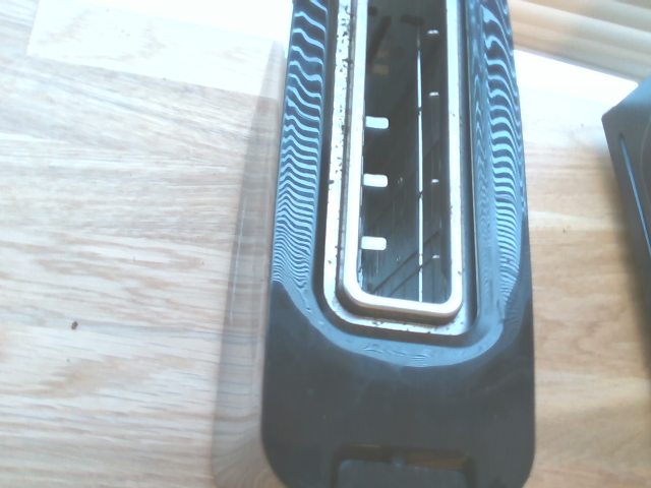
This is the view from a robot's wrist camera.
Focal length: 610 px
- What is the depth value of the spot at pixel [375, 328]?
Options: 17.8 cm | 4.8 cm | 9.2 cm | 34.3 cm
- 17.8 cm
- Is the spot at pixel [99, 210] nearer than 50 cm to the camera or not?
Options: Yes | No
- Yes
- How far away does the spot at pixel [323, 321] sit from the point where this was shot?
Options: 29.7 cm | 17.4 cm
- 17.4 cm
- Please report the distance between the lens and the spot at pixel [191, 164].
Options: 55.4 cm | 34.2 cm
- 34.2 cm
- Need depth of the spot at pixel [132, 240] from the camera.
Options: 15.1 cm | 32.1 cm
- 32.1 cm
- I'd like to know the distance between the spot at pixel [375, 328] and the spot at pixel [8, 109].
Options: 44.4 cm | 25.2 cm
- 25.2 cm
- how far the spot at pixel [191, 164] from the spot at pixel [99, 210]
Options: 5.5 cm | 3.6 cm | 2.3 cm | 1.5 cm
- 5.5 cm
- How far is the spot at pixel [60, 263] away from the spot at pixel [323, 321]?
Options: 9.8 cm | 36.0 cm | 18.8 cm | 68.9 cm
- 18.8 cm
